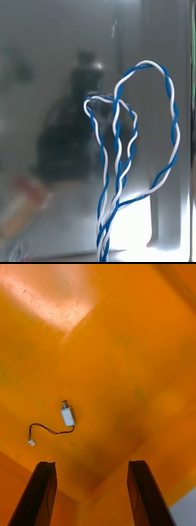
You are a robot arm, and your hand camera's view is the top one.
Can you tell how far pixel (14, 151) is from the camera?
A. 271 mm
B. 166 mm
B. 166 mm
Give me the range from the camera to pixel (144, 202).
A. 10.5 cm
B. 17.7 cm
B. 17.7 cm
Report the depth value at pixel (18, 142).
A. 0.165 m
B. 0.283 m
A. 0.165 m
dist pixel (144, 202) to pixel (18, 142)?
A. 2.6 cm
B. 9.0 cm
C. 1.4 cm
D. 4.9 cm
B. 9.0 cm
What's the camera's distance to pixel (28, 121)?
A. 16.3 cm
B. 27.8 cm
A. 16.3 cm
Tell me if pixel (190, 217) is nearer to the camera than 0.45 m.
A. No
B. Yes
B. Yes
